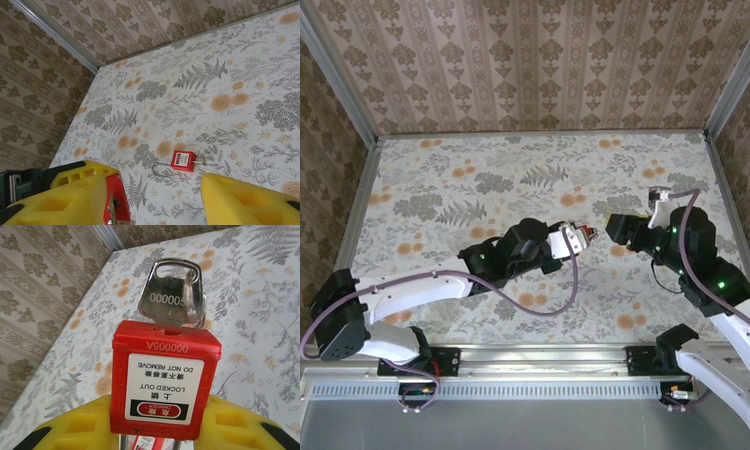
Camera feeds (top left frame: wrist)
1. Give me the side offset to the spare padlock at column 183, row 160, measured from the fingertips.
6.6 centimetres to the right.
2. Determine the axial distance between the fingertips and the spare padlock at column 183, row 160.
23.2 centimetres.
